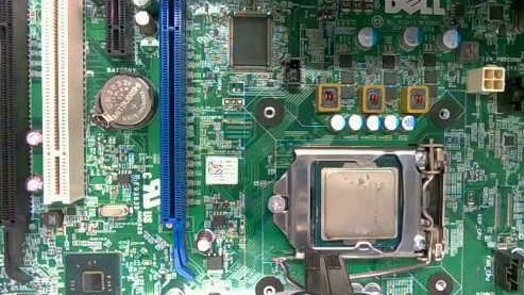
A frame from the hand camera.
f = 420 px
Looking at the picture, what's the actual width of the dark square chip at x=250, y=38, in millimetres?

17

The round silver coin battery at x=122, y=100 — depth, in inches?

6.5

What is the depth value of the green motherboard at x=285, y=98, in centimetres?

17.7

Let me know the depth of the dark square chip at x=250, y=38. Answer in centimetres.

17.4

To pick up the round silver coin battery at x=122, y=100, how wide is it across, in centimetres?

2.4

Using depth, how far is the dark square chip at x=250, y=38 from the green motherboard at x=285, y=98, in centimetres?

2.8

